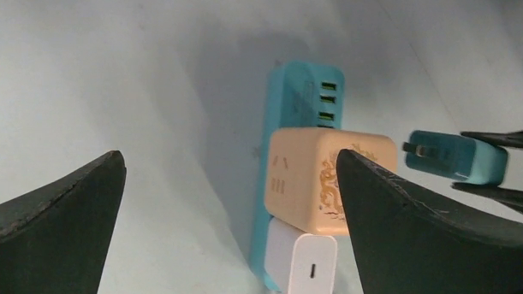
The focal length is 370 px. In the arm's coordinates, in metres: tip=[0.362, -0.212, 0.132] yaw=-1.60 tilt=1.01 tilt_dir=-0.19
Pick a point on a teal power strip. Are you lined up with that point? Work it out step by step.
Teal power strip: at (305, 89)
Spot straight below the gripper: (191, 155)
Error right in the picture: about 0.076 m
Error up in the picture: about 0.046 m
Picture right, in the arm's axes = (cos(yaw), sin(yaw)) = (cos(-1.60), sin(-1.60)) = (-0.029, -1.000)
Picture up, in the arm's axes = (-sin(yaw), cos(yaw)) = (1.000, -0.029)
Move = error right * picture right + error up * picture up = 0.076 * (-0.029, -1.000) + 0.046 * (1.000, -0.029) = (0.044, -0.077) m
Target = tip + move = (0.362, -0.212) + (0.044, -0.077) = (0.406, -0.289) m
Distance to move = sqrt(0.044^2 + (-0.077)^2) = 0.089 m
Lined up (within 0.02 m)? 0.089 >= 0.02, so no
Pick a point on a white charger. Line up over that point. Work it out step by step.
White charger: at (300, 261)
Spot straight below the gripper: (191, 155)
Error right in the picture: about 0.053 m
Error up in the picture: about -0.058 m
Picture right, in the arm's axes = (cos(yaw), sin(yaw)) = (cos(-1.60), sin(-1.60)) = (-0.029, -1.000)
Picture up, in the arm's axes = (-sin(yaw), cos(yaw)) = (1.000, -0.029)
Move = error right * picture right + error up * picture up = 0.053 * (-0.029, -1.000) + (-0.058) * (1.000, -0.029) = (-0.060, -0.051) m
Target = tip + move = (0.362, -0.212) + (-0.060, -0.051) = (0.302, -0.263) m
Distance to move = sqrt((-0.060)^2 + (-0.051)^2) = 0.079 m
Lined up before the move (within 0.02 m)? 0.079 >= 0.02, so no
